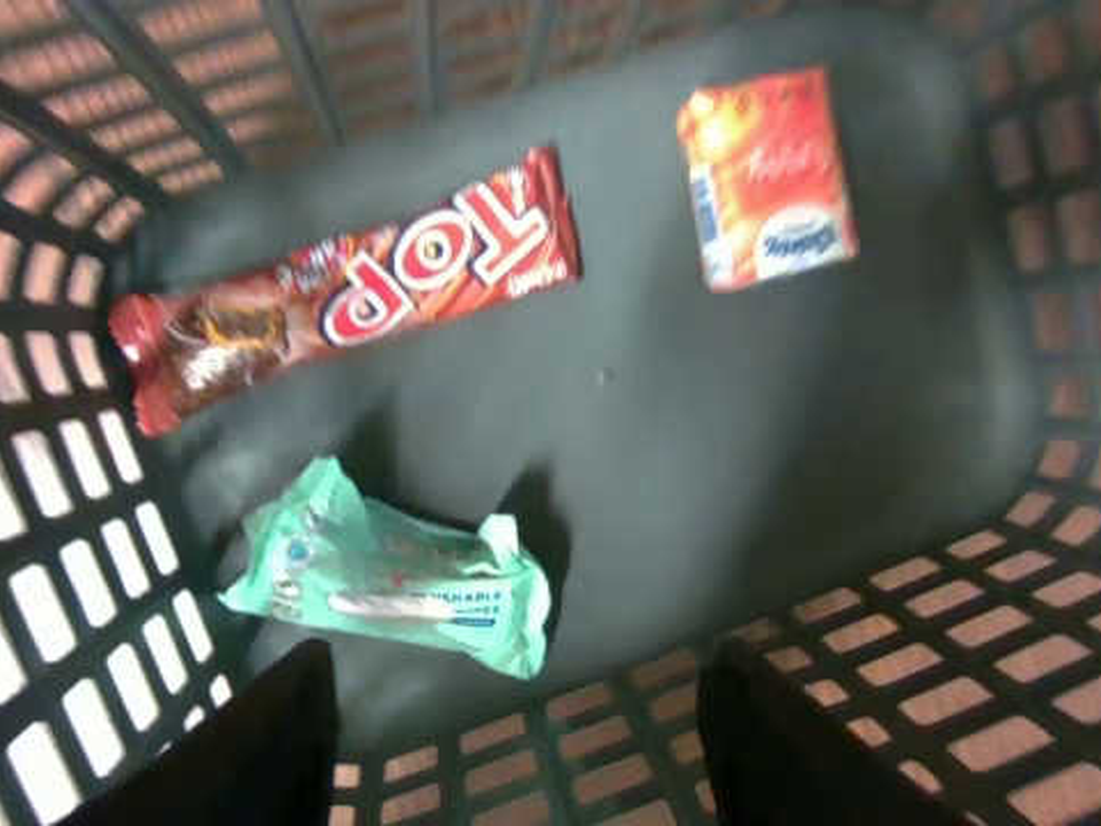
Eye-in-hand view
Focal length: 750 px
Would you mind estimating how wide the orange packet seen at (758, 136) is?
around 2.2 in
